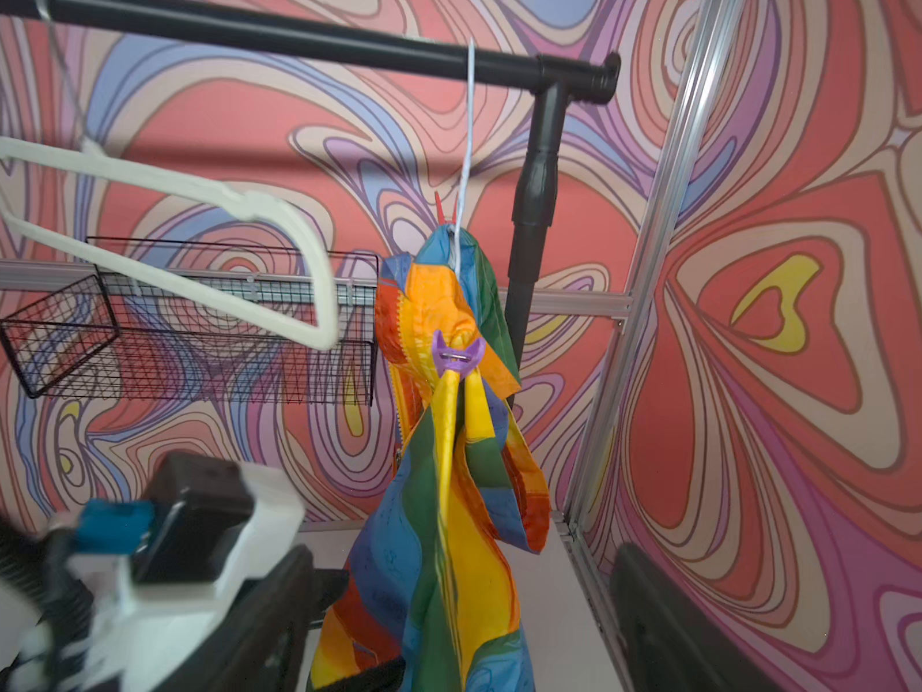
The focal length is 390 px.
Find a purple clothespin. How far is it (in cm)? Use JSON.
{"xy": [451, 358], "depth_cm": 21.8}
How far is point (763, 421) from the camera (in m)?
0.421
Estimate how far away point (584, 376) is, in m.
0.721
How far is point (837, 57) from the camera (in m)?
0.366
